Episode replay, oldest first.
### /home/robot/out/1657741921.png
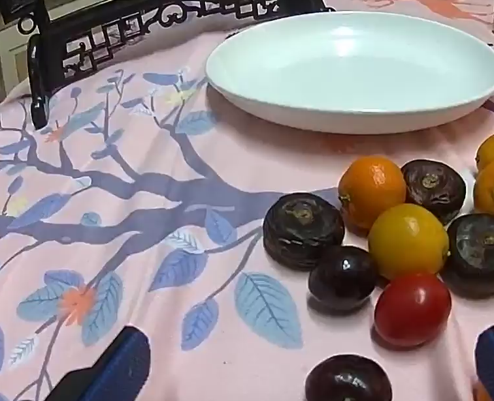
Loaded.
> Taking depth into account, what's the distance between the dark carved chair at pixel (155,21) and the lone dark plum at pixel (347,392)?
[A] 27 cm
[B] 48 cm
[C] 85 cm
B
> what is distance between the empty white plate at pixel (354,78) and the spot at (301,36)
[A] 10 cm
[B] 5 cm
A
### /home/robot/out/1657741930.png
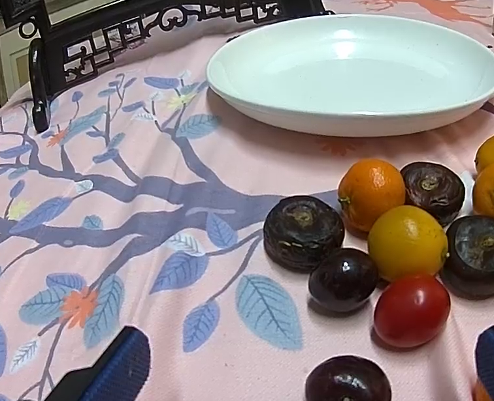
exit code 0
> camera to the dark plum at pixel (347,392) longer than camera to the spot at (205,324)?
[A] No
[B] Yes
A
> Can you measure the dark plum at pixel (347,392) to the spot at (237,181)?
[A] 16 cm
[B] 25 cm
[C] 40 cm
A
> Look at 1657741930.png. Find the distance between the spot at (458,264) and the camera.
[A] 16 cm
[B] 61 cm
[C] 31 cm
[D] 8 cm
A
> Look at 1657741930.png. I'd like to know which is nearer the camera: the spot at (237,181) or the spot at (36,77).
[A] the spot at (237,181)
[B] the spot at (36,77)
A
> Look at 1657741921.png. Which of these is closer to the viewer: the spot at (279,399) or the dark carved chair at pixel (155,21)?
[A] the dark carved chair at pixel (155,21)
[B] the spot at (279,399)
B
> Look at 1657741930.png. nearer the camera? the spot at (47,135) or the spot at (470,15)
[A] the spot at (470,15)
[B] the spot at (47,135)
B
